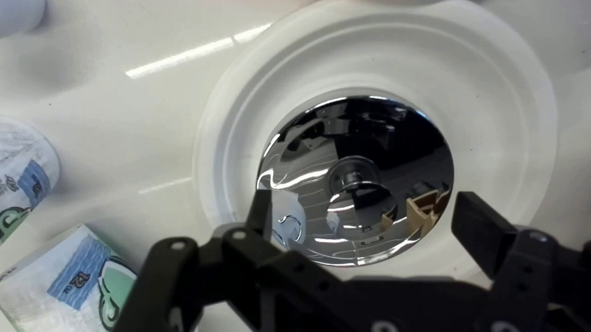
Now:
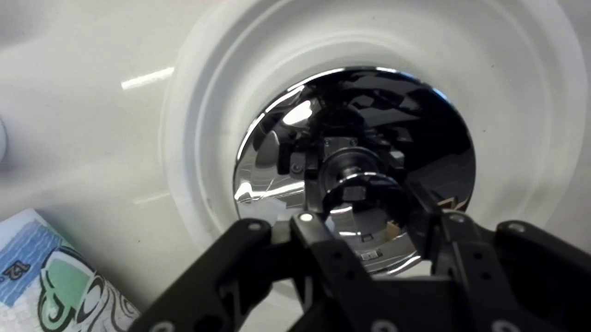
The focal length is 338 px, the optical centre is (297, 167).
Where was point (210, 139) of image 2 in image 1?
[235, 165]
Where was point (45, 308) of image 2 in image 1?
[104, 310]
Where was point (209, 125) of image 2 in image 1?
[234, 153]
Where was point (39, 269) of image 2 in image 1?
[97, 278]
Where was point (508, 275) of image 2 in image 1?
on the gripper
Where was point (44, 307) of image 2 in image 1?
[103, 309]
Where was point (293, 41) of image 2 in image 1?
[305, 81]
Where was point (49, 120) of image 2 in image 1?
[95, 150]
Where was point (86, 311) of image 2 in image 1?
hidden
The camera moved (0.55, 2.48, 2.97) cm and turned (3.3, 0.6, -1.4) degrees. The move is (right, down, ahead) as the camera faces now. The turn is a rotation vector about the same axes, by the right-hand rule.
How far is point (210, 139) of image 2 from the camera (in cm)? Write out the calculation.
Match in image 1: (235, 165)
Lens distortion: small
With the camera's turn undone = (235, 165) rotated by (-3.3, -0.6, 1.4) degrees = (231, 183)
Parallax in y = 183 - 139 = 44 px
Pixels from centre = 183 - 167 = 16 px
Depth = (focal length * move down - pixels from centre * move ahead) / parallax = (338 * 2.48 - 16 * 2.97) / 44 = (838.24 - 47.52) / 44 = 790.72 / 44 = 18.0 cm
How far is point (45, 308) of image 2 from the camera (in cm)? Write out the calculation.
Match in image 1: (104, 310)
Lens distortion: small
With the camera's turn undone = (104, 310) rotated by (-3.3, -0.6, 1.4) degrees = (90, 330)
Parallax in x = 90 - 45 = 45 px
Pixels from centre = 90 - 297 = -207 px
Depth = (focal length * move right - pixels from centre * move ahead) / parallax = (338 * 0.55 - (-207) * 2.97) / 45 = (185.9 - (-614.79)) / 45 = 800.69 / 45 = 17.8 cm
